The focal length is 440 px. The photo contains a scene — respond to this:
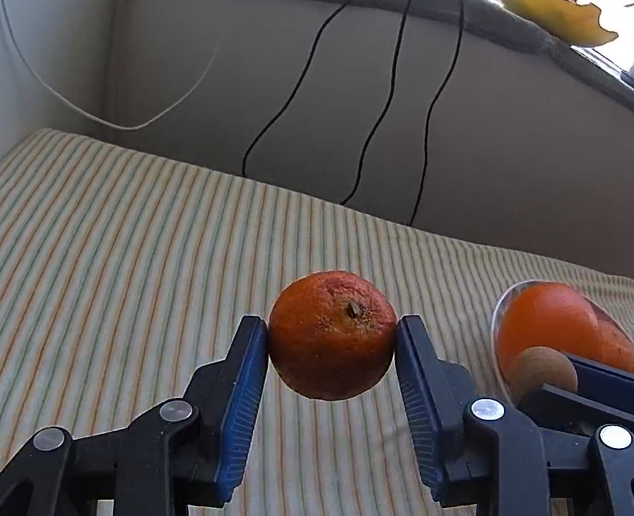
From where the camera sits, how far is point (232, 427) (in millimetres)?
81

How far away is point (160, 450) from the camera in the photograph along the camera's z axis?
7.1 centimetres

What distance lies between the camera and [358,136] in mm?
460

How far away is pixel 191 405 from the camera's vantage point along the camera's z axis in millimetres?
84

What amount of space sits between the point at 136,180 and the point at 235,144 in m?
0.188

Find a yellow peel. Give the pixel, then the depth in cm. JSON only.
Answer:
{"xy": [546, 8], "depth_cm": 39.0}

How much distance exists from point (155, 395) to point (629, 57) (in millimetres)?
864

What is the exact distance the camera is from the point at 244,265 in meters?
0.275

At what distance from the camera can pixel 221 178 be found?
0.327 metres

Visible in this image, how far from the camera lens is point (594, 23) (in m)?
0.367

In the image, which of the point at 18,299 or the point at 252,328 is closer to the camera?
the point at 252,328

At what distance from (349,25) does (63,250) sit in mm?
328

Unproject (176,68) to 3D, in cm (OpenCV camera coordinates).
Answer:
(-15.1, -19.8, 41.2)

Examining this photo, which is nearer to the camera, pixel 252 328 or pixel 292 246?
pixel 252 328

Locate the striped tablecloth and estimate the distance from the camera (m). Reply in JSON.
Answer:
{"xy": [72, 282], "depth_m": 0.221}

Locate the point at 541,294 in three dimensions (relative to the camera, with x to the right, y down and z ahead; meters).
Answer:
(0.127, 0.023, 0.224)

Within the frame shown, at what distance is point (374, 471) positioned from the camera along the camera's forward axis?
0.205 meters

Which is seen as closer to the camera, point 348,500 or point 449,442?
point 449,442

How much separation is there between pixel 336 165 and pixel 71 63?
1.008ft
